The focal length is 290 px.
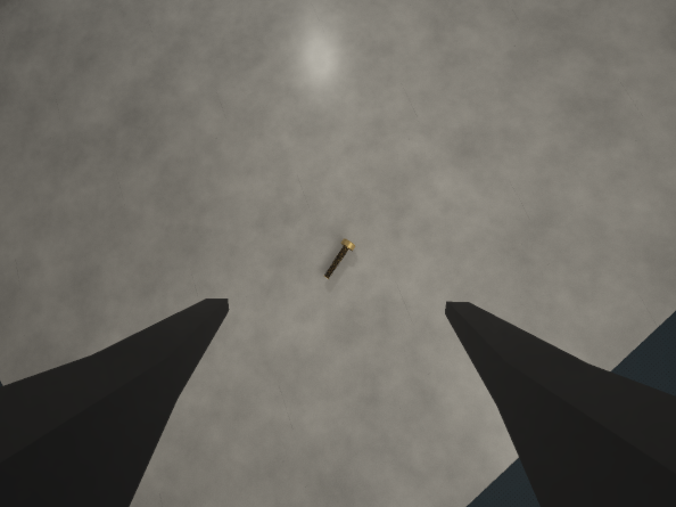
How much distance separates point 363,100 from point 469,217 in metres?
0.18

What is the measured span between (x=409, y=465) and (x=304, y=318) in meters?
0.17

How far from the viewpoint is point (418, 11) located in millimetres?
346

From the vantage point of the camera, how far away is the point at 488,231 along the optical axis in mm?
304

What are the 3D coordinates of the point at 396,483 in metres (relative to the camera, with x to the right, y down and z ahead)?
(0.054, 0.217, 0.279)

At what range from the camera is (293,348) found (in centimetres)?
30.3

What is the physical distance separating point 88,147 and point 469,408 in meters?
0.53

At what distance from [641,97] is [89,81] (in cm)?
65.7

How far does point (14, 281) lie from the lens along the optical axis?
338mm

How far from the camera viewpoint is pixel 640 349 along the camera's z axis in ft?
3.54

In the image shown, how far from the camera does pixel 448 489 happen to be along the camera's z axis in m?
0.28

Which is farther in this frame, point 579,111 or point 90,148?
point 90,148

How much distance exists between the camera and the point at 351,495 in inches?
11.04

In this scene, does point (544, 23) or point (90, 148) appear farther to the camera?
point (90, 148)

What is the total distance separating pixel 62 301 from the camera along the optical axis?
1.083 feet

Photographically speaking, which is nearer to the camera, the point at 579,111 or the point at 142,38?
the point at 579,111

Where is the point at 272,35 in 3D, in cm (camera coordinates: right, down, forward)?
(-8.4, -27.5, 35.7)
